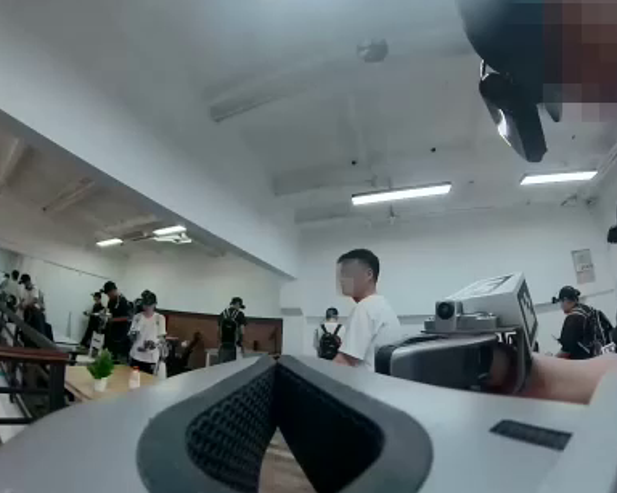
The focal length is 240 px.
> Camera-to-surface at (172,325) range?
About 4.31 m from the camera.
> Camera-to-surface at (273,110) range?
About 2.14 m from the camera.
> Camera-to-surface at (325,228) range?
About 3.93 m from the camera.
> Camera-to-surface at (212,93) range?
About 1.92 m from the camera.
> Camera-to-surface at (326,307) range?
About 3.62 m from the camera.
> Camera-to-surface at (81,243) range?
About 4.09 m from the camera.
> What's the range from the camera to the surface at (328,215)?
It's roughly 3.70 m from the lens.
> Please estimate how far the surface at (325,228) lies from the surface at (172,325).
Looks like 3.54 m.
